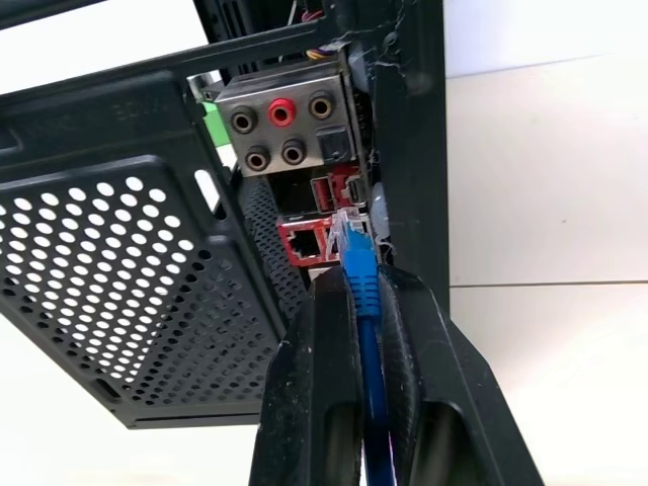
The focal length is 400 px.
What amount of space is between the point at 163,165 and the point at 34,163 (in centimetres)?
4.1

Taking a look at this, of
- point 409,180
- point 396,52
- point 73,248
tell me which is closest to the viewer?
point 396,52

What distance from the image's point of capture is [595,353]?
0.668 ft

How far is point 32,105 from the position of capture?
4.30 inches

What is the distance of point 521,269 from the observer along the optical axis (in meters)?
0.244

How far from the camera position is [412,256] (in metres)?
0.133

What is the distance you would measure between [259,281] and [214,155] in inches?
2.07

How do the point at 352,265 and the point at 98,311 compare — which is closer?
the point at 352,265

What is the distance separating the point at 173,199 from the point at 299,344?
0.080 meters

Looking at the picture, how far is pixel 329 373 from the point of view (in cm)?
6.1

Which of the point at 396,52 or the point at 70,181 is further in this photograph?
the point at 70,181

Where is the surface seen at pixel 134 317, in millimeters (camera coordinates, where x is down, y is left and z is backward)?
(31, 78, -168)

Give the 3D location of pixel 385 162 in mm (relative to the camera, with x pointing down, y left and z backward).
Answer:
(-23, -19, -114)

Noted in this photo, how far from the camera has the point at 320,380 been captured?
60 millimetres

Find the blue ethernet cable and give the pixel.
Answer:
(361,305)

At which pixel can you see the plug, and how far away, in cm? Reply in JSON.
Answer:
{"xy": [349, 238], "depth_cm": 10.6}

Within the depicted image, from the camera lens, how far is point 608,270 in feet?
0.765

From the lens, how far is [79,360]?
189 millimetres

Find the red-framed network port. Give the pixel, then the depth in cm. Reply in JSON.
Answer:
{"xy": [305, 242], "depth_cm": 14.2}

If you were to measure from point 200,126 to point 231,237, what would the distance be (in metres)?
0.040
